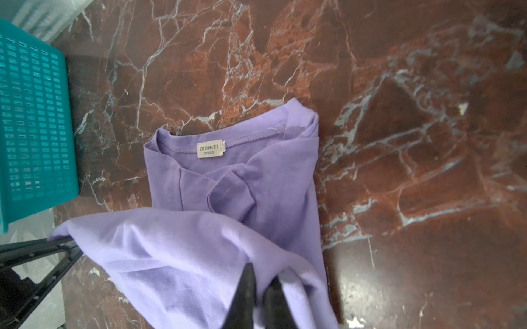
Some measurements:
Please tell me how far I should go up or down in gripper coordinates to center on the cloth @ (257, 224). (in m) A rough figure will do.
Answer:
Down: 0.04 metres.
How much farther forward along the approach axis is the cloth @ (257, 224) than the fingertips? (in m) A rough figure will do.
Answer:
Around 0.07 metres.
